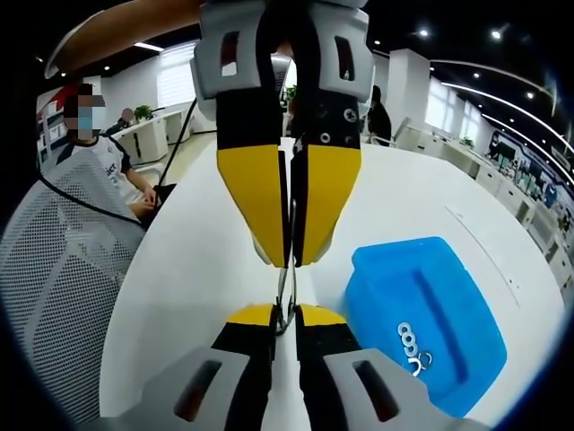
point (403, 359) depth value ... 0.074 m
point (425, 183) vs point (448, 266) nearer camera ... Point (448, 266)
nearest pick (point (366, 248), point (242, 196)) ... Point (242, 196)
point (186, 328) distance to camera ... 0.128 m
